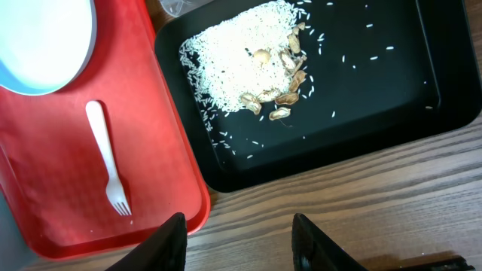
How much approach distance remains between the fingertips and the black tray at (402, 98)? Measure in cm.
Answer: approximately 17.6cm
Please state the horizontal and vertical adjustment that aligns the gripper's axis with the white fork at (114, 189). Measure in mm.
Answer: 166mm left, 129mm down
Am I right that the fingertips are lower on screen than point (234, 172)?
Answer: yes
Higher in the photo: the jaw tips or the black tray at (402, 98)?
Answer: the black tray at (402, 98)
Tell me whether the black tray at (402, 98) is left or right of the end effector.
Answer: right
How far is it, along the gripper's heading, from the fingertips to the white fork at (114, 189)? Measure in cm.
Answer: approximately 19.1cm
